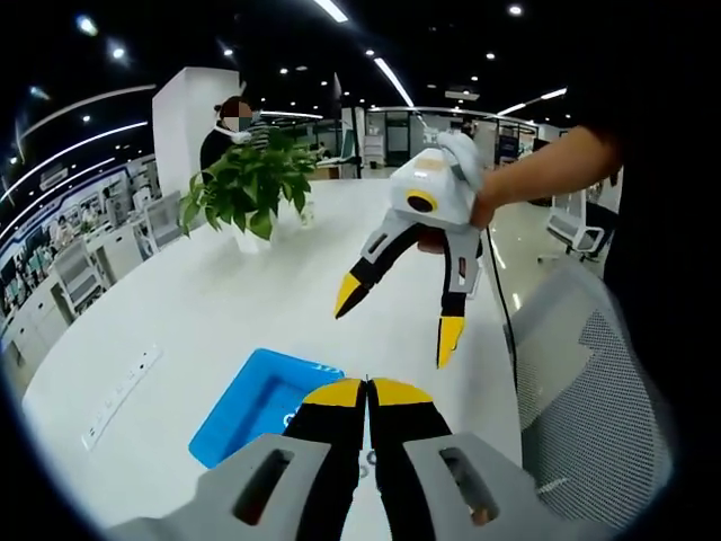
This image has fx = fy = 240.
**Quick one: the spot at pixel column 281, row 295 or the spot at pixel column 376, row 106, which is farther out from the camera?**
The spot at pixel column 376, row 106.

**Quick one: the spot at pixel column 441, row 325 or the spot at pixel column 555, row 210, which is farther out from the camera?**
The spot at pixel column 555, row 210.

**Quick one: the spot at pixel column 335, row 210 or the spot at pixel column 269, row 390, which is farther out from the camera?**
The spot at pixel column 335, row 210.

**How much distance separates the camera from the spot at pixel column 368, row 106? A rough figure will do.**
492 cm.

